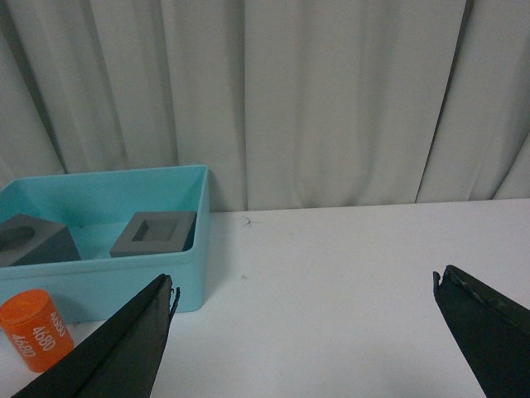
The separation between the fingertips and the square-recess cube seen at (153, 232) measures 381 millimeters.
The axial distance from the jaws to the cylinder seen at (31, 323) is 140 millimeters.
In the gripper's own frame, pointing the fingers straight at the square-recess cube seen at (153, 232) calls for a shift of 161 millimeters left and 188 millimeters down.
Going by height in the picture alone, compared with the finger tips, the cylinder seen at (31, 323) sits lower.
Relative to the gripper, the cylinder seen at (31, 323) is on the left.
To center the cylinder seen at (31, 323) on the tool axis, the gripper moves 236 millimeters left and 191 millimeters down.
